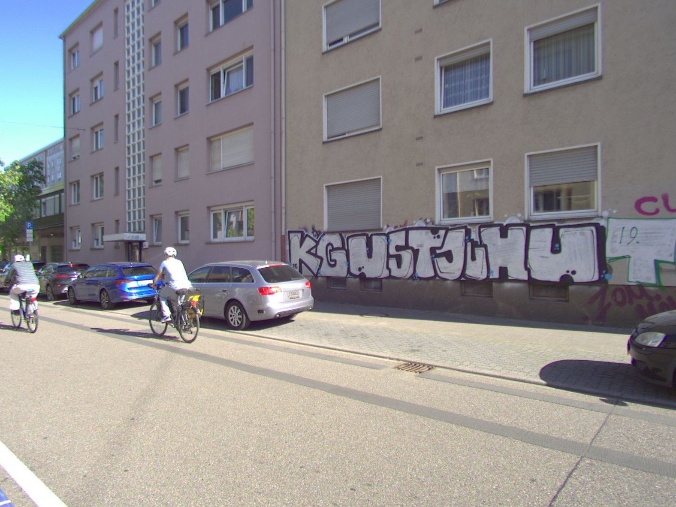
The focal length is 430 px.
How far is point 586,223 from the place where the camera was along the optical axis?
9158 mm

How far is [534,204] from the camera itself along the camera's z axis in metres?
9.83

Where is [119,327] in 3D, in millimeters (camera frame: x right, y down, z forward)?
(-5198, 1698, 9815)

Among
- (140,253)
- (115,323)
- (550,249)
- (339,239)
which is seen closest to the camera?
(550,249)

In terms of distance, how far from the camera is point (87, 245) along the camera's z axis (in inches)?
956

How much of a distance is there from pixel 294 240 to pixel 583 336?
861 cm

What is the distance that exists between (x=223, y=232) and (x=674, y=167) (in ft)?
44.6

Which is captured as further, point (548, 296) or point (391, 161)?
point (391, 161)

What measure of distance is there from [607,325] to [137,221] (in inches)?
776

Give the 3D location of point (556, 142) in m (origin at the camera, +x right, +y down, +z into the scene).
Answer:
(4.64, -2.31, 9.50)

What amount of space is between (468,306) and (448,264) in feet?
3.52

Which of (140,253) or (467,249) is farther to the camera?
(140,253)

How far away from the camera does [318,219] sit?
1346 centimetres

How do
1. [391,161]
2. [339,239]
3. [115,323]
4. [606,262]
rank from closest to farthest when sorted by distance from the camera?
[606,262] → [115,323] → [391,161] → [339,239]

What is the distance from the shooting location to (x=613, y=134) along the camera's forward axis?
29.2 feet

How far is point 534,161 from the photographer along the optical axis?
32.2ft

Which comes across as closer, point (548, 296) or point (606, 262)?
point (606, 262)

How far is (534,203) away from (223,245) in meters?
10.9

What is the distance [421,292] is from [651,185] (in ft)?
17.0

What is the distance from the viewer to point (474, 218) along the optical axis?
34.8ft

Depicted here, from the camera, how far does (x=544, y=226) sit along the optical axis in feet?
31.5

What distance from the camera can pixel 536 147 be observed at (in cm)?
967

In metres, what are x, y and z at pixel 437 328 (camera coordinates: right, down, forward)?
(2.04, 1.50, 9.00)
